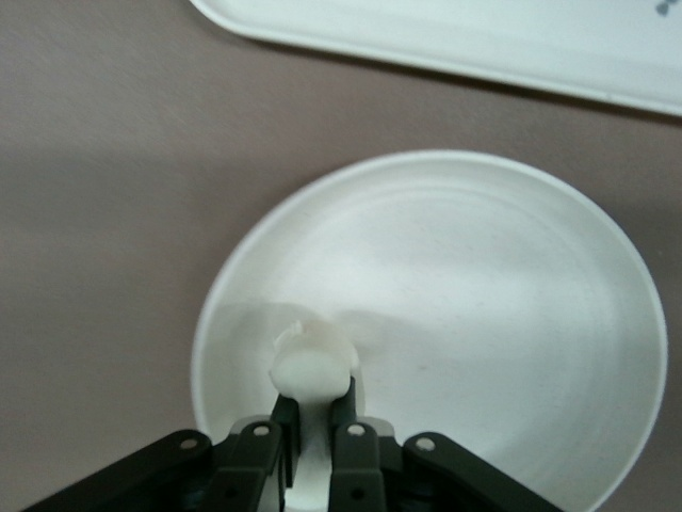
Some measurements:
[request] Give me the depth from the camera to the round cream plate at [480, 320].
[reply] 0.184 meters.
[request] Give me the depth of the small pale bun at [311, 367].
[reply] 0.140 meters.
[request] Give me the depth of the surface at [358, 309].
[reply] 0.181 meters.
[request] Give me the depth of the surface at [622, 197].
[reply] 0.179 meters.
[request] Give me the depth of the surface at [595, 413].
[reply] 0.187 meters.
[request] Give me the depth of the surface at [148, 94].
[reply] 0.168 meters.
